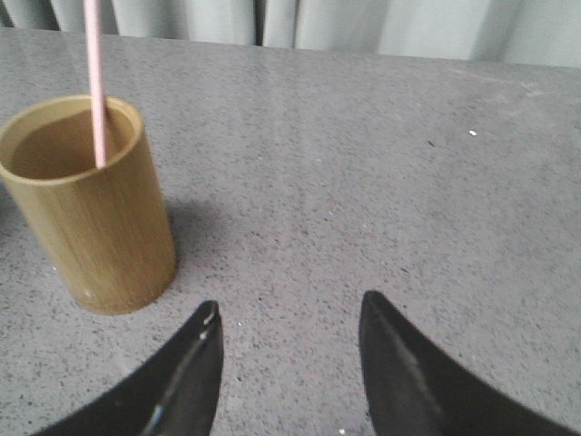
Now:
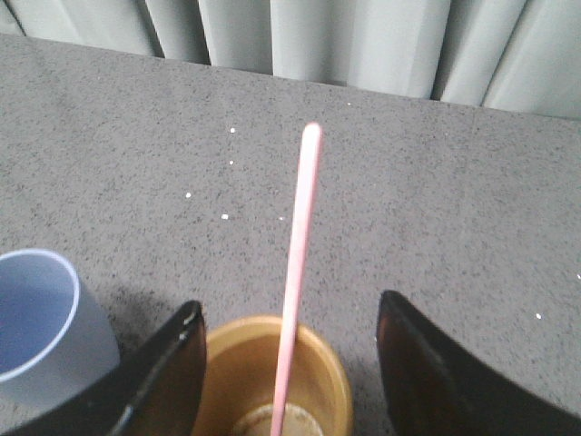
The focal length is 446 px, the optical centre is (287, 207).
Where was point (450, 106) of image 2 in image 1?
[270, 48]
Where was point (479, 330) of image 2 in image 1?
[286, 175]
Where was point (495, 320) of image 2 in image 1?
[298, 168]
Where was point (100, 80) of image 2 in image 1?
out of view
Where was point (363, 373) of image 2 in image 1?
[195, 210]
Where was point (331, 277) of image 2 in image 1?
[170, 157]
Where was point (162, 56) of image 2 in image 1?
[15, 27]
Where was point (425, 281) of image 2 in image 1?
[247, 152]
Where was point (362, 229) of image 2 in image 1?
[197, 126]
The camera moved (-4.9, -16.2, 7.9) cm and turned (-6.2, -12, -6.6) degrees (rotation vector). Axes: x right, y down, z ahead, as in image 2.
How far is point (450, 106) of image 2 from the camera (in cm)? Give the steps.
Same point in image 1: (270, 48)
Lens distortion: small
Corrected for the turn = (270, 48) rotated by (6.2, 12, 6.6) degrees = (388, -8)
Parallax in y = -8 - 106 = -114 px
Pixels from centre = -8 - 207 = -215 px
Depth = (focal length × move down - pixels from centre × move ahead) / parallax = (446 × (-16.2) - (-215) × 7.9) / (-114) = (-7225.2 - (-1698.5)) / (-114) = -5526.7 / (-114) = 48.5 cm
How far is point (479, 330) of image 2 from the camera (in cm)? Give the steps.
Same point in image 1: (286, 175)
Lens distortion: small
Corrected for the turn = (286, 175) rotated by (6.2, 12, 6.6) degrees = (388, 130)
Parallax in y = 130 - 330 = -200 px
Pixels from centre = 130 - 207 = -77 px
Depth = (focal length × move down - pixels from centre × move ahead) / parallax = (446 × (-16.2) - (-77) × 7.9) / (-200) = (-7225.2 - (-608.3)) / (-200) = -6616.9 / (-200) = 33.1 cm
